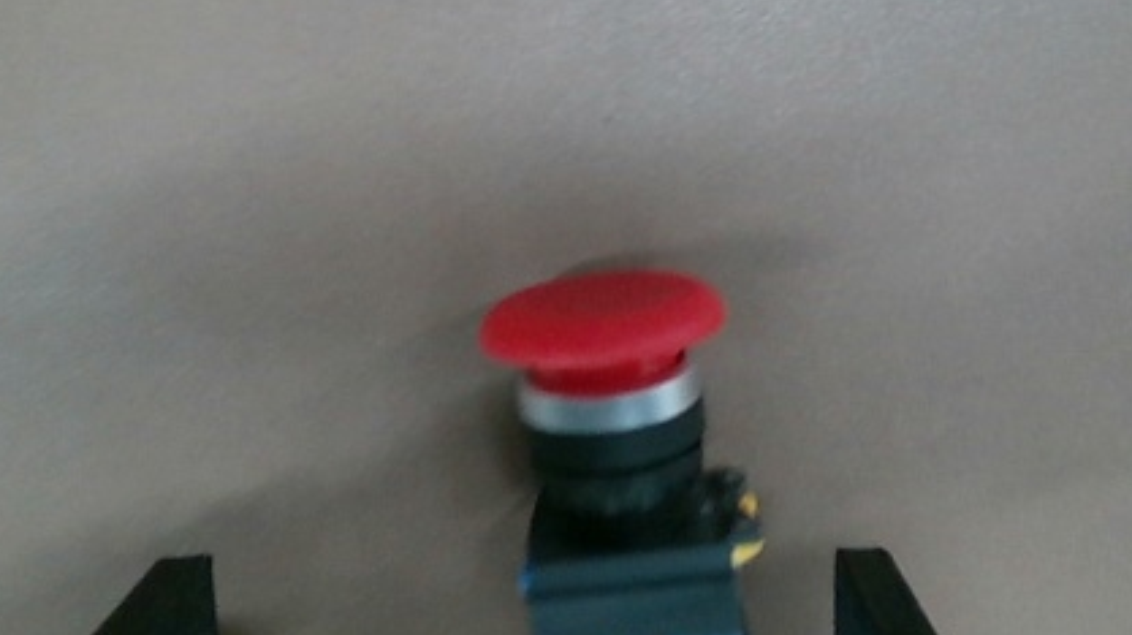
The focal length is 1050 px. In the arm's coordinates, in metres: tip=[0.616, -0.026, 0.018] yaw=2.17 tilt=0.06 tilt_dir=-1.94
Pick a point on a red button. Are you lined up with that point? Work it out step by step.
Red button: at (633, 579)
Spot straight below the gripper: (528, 560)
Offset right in the picture ≈ 0.017 m
Offset up in the picture ≈ -0.003 m
Picture right, in the arm's axes = (cos(yaw), sin(yaw)) = (cos(2.17), sin(2.17)) = (-0.564, 0.826)
Picture up, in the arm's axes = (-sin(yaw), cos(yaw)) = (-0.826, -0.564)
Move = offset right × picture right + offset up × picture up = 0.017 × (-0.564, 0.826) + (-0.003) × (-0.826, -0.564) = (-0.007, 0.016) m
Target = tip + move = (0.616, -0.026) + (-0.007, 0.016) = (0.609, -0.010) m
Distance to move = √((-0.007)² + 0.016²) = 0.017 m
Lined up (within 0.02 m)? 0.017 < 0.02, so yes
